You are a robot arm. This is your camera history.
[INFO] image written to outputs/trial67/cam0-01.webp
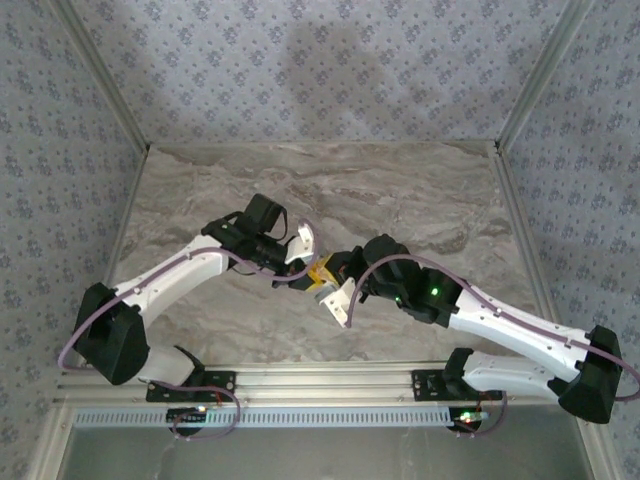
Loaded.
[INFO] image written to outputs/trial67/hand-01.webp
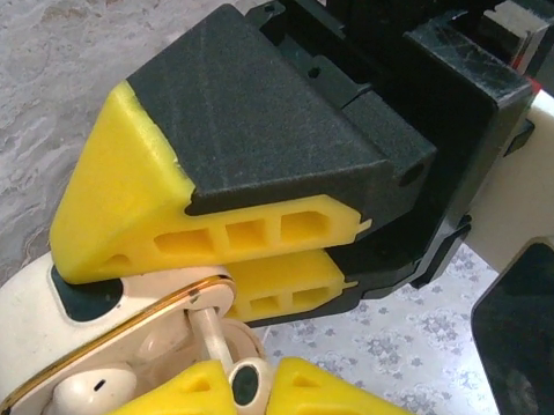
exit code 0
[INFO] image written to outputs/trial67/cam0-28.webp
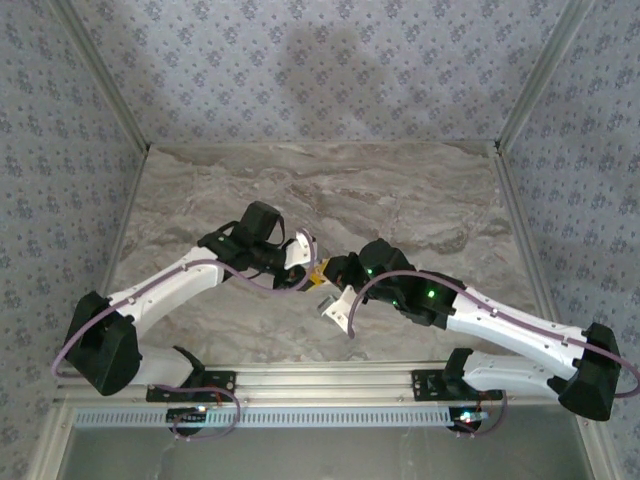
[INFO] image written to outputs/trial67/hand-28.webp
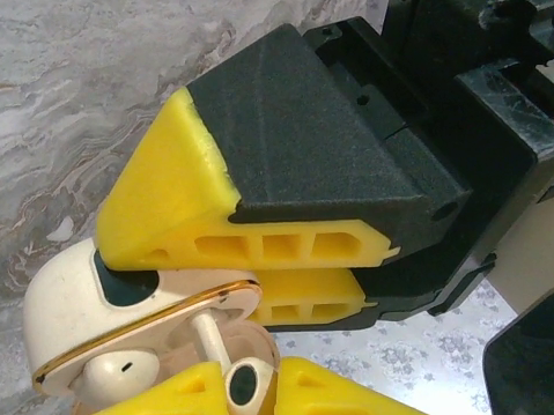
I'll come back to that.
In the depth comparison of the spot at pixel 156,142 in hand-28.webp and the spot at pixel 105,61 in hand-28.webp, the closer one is the spot at pixel 156,142 in hand-28.webp.
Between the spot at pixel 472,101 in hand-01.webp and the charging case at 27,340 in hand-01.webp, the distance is 94 mm.
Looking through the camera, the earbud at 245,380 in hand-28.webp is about 83 mm away.
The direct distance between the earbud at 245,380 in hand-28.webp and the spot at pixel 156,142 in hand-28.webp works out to 53 mm.
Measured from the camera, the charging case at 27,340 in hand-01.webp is 84 mm away.
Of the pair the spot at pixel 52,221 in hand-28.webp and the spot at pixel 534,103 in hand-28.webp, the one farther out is the spot at pixel 52,221 in hand-28.webp.
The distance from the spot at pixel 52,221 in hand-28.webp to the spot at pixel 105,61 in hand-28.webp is 113 mm.
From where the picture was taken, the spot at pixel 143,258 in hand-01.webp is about 87 mm away.
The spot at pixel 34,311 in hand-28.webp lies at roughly 95 mm from the camera.
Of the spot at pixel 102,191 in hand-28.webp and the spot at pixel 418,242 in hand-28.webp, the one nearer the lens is the spot at pixel 418,242 in hand-28.webp.
